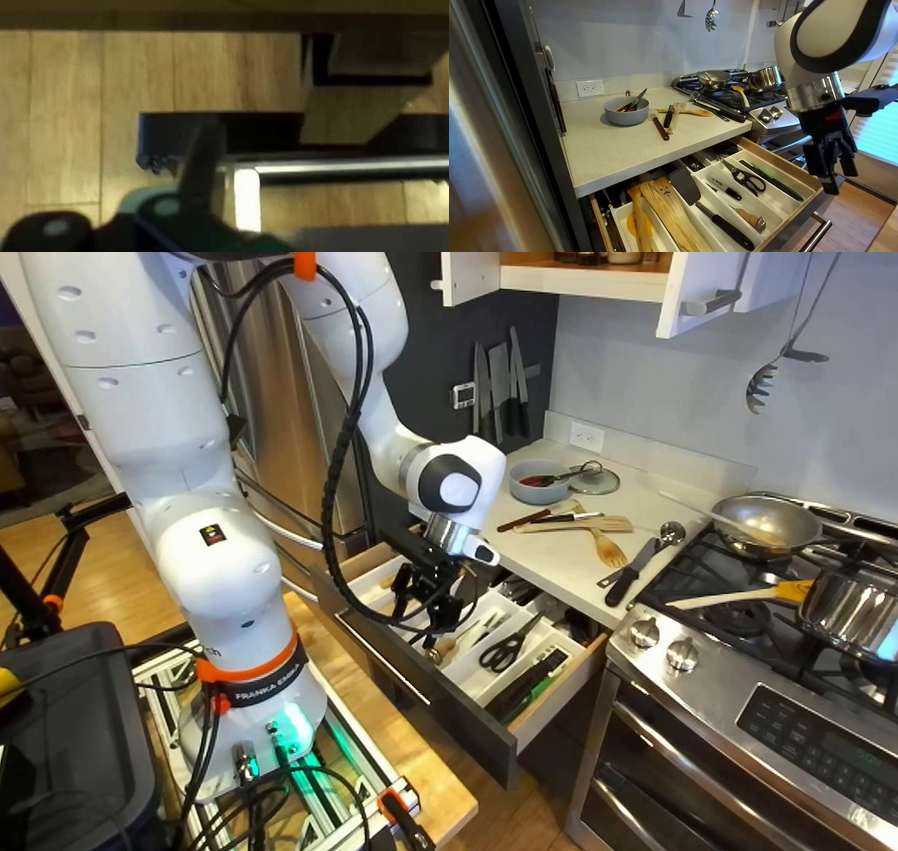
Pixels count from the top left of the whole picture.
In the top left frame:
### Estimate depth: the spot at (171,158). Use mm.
approximately 1047 mm

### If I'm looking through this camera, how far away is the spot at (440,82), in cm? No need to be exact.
approximately 108 cm

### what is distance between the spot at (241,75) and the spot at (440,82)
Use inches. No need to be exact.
approximately 15 in

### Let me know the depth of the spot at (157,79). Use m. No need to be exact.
approximately 1.20 m

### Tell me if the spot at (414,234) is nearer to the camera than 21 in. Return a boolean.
true

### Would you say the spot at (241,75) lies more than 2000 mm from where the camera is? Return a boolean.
false

